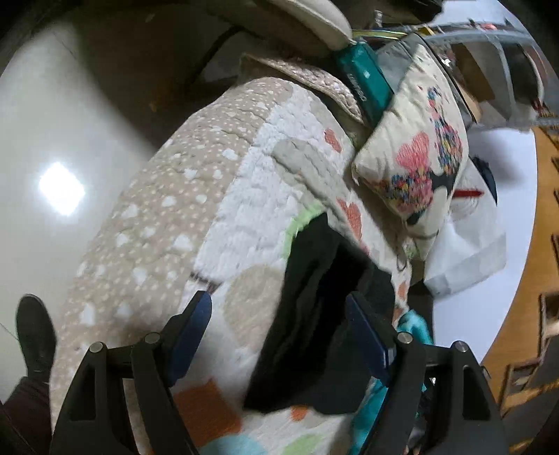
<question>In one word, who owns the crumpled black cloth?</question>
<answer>Unknown</answer>
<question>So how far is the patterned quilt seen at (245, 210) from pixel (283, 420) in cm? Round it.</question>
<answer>Around 23 centimetres</answer>
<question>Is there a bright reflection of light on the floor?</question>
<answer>Yes, a bright white patch of light shows on the grey floor at the left.</answer>
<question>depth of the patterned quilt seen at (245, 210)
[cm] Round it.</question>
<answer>Around 18 centimetres</answer>
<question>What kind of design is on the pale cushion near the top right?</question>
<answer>It has a floral design with pinkish-red flowers.</answer>
